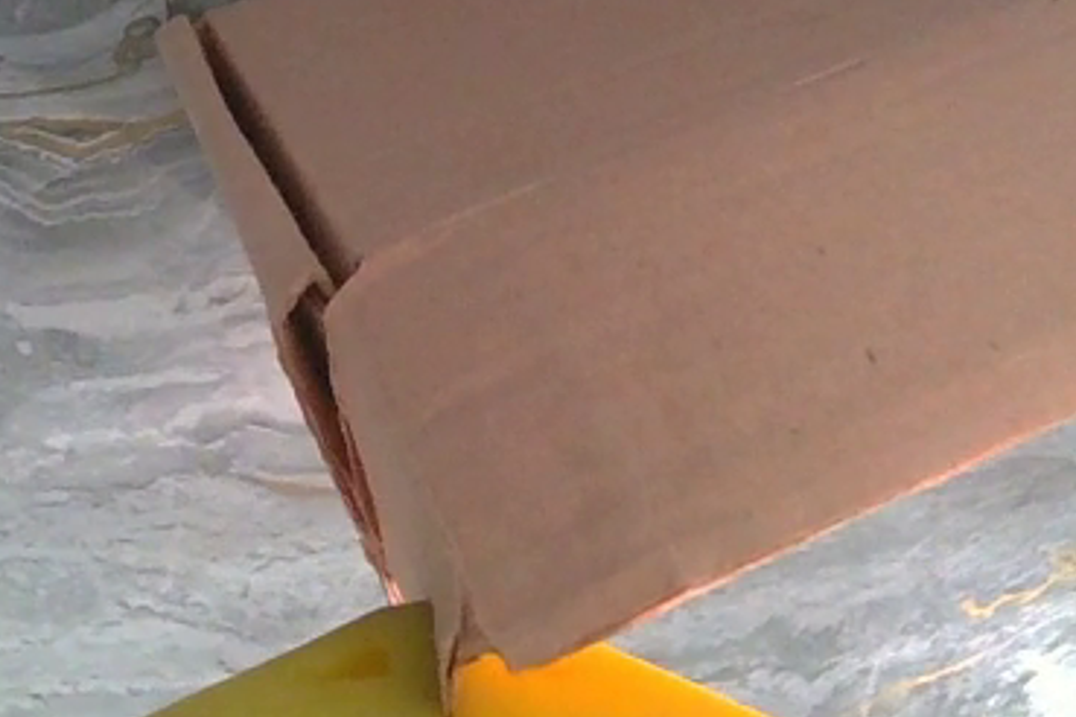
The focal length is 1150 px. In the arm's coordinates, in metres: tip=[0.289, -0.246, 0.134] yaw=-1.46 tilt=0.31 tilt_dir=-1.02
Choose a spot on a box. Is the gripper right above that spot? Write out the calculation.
Box: at (791, 211)
Where the gripper would land: (251, 238)
Error right in the picture ≈ 0.024 m
Error up in the picture ≈ 0.039 m
Picture right, in the arm's axes = (cos(yaw), sin(yaw)) = (cos(-1.46), sin(-1.46)) = (0.111, -0.994)
Picture up, in the arm's axes = (-sin(yaw), cos(yaw)) = (0.994, 0.111)
Move = error right * picture right + error up * picture up = 0.024 * (0.111, -0.994) + 0.039 * (0.994, 0.111) = (0.041, -0.020) m
Target = tip + move = (0.289, -0.246) + (0.041, -0.020) = (0.330, -0.266) m
Distance to move = sqrt(0.041^2 + (-0.020)^2) = 0.046 m
Lined up (within 0.02 m)? 0.046 >= 0.02, so no
